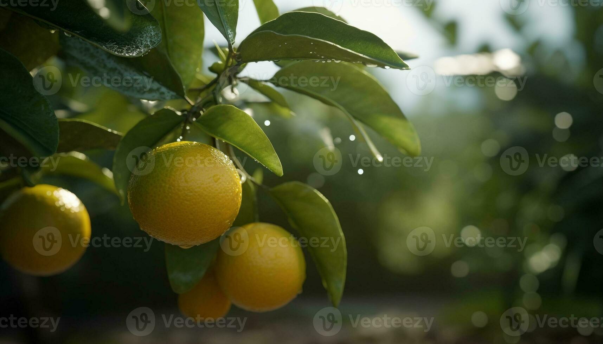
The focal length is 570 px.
If I'm looking through this camera, how far away is the ripe citrus fruit at (186, 193)?
About 325 millimeters

Compute the norm of the vector from the green leaf at (316, 41) to the ripe citrus fruit at (186, 193).
About 114 millimeters

Width of the ripe citrus fruit at (186, 193) please.
About 65 millimeters

